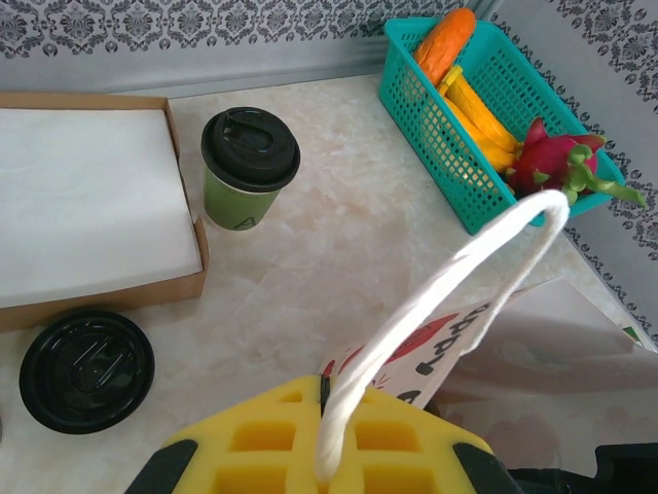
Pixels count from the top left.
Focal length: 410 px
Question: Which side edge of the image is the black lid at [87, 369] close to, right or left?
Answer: left

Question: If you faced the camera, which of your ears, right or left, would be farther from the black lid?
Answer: left

